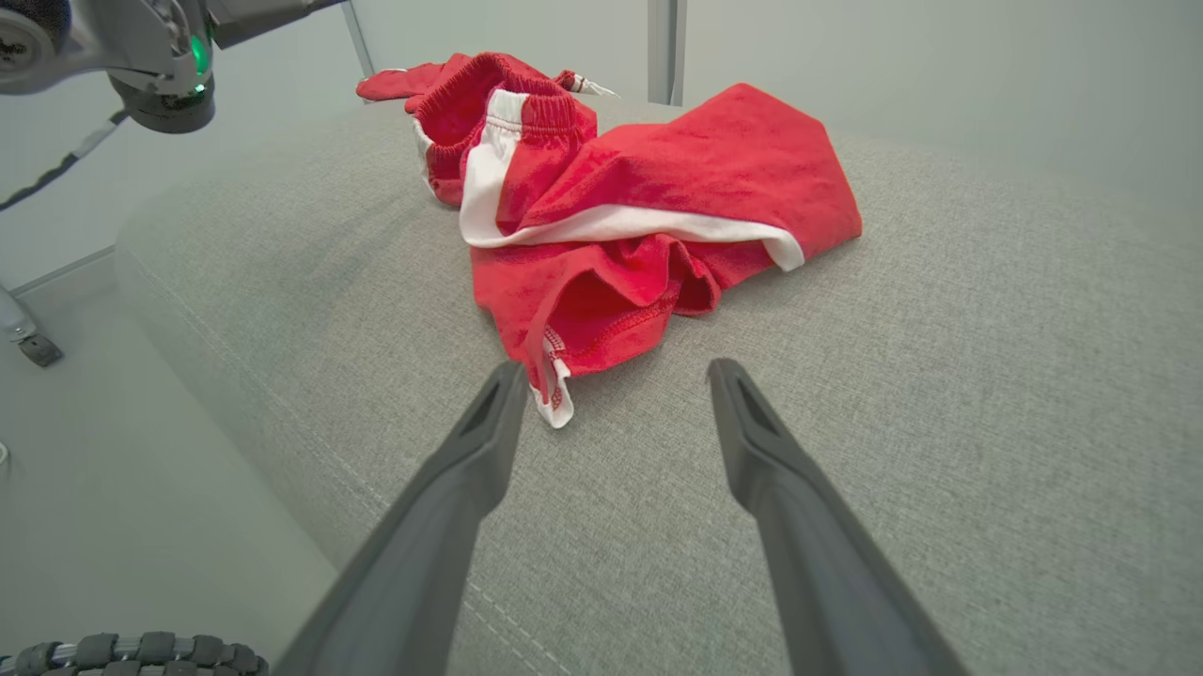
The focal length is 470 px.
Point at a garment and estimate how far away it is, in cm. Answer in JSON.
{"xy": [620, 222], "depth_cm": 20.7}
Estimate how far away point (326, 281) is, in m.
0.28
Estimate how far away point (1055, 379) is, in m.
0.17
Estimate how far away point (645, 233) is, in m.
0.20
